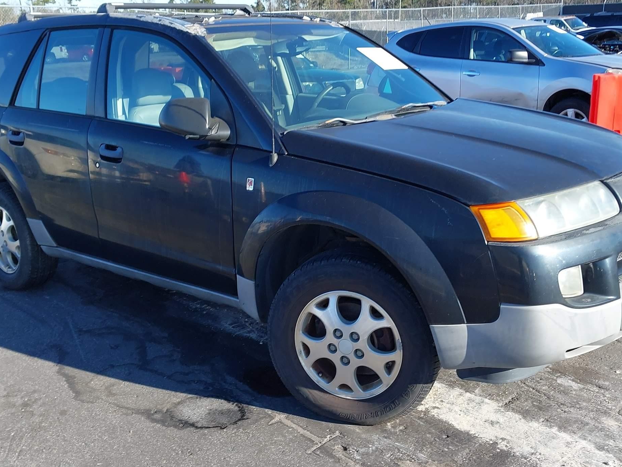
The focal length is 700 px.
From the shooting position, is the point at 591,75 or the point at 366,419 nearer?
the point at 366,419

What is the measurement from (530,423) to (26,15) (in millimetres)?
4361

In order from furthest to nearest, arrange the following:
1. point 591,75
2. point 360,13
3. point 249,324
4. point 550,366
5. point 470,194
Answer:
1. point 360,13
2. point 591,75
3. point 249,324
4. point 550,366
5. point 470,194

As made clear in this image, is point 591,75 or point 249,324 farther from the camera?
point 591,75

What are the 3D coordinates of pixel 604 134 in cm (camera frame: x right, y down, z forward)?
(155, -52, 371)

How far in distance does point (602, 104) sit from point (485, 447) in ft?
14.6

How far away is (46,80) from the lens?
14.9 feet

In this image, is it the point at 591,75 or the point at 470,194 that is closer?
the point at 470,194

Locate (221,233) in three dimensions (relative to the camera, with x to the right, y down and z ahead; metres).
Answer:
(-0.45, 0.00, 3.52)

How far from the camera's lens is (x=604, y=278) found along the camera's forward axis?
286 cm

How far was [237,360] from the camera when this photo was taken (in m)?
3.98

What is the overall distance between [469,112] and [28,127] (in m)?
2.79

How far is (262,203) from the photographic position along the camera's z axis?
130 inches

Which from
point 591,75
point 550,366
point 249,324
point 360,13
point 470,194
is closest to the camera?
point 470,194

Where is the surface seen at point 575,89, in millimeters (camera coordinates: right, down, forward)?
(3128, -1697, 8264)

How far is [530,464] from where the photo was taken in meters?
2.98

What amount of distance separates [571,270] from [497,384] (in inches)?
42.5

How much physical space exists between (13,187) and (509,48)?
652 cm

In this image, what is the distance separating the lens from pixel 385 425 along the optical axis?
3.30 m

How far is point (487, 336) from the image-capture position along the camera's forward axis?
2814 millimetres

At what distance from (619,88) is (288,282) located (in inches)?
182

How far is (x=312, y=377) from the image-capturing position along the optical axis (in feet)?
10.8

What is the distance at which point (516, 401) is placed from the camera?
3483 millimetres
